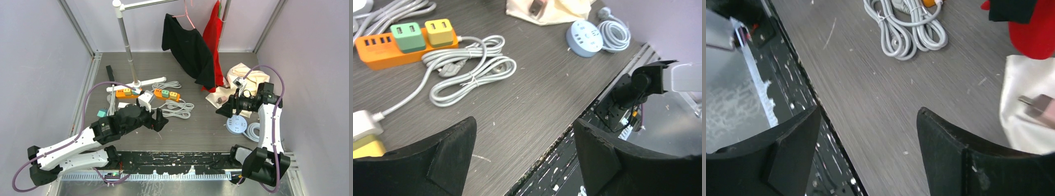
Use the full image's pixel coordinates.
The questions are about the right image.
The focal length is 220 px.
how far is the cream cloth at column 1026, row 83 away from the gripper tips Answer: The separation between the fingertips and the cream cloth at column 1026, row 83 measures 11.2 in.
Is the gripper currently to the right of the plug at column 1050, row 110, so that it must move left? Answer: nope
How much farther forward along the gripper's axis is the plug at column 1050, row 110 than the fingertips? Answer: The axial distance from the jaws to the plug at column 1050, row 110 is 2.6 in.
